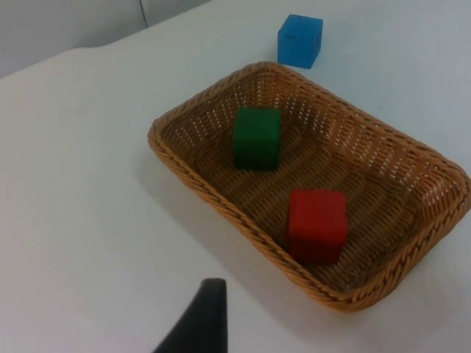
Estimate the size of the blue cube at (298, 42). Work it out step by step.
Real size ≈ 6.7 cm
Edge pixels: (295, 65), (303, 16)
Apparent size = √((303 - 295)² + (65 - 16)²) = 50 px
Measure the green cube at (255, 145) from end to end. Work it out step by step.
Real size ≈ 6.8 cm
Edge pixels: (255, 169), (257, 108)
Apparent size = √((257 - 255)² + (169 - 108)²) = 61 px
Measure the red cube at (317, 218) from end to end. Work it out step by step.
Real size ≈ 6.7 cm
Edge pixels: (316, 262), (318, 189)
Apparent size = √((318 - 316)² + (262 - 189)²) = 73 px
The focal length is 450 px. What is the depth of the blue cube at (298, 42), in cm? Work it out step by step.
Distance from the camera = focal length · real size / apparent size = 450 · 6.7 / 50 = 60.3 cm
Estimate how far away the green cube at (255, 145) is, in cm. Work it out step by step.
Distance from the camera = focal length · real size / apparent size = 450 · 6.8 / 61 = 50.2 cm
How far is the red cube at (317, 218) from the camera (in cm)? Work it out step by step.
Distance from the camera = focal length · real size / apparent size = 450 · 6.7 / 73 = 41.3 cm
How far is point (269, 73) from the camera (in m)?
0.546
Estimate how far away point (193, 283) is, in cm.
43.6
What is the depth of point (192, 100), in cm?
51.1
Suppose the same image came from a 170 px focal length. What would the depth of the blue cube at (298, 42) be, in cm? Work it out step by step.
Distance from the camera = focal length · real size / apparent size = 170 · 6.7 / 50 = 22.8 cm
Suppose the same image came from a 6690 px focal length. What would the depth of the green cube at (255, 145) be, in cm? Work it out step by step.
Distance from the camera = focal length · real size / apparent size = 6690 · 6.8 / 61 = 745.8 cm
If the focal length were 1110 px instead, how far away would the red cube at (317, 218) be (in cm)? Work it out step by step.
Distance from the camera = focal length · real size / apparent size = 1110 · 6.7 / 73 = 101.9 cm
